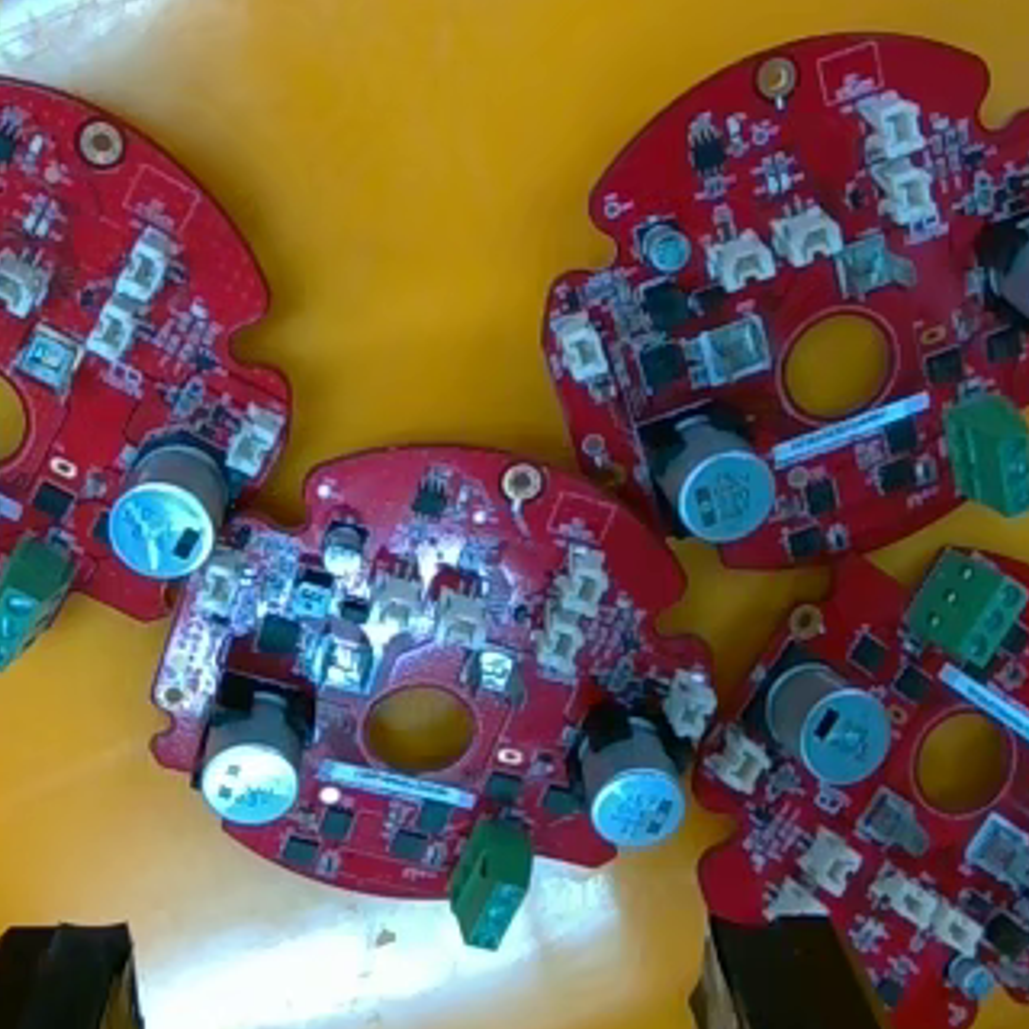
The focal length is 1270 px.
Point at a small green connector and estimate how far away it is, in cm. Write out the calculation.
Pixel: (493, 869)
Edges: (468, 944), (508, 825)
Span in pixels = √((508 - 468)² + (944 - 825)²) = 126 px
Actual span ≈ 2.1 cm
Depth = focal length · actual span / span in pixels = 1270 · 2.1 / 126 = 21.2 cm
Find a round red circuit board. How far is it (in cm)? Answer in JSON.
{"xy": [104, 284], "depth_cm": 19.4}
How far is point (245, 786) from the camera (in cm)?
20.1
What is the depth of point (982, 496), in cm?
21.6
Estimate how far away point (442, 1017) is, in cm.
24.4
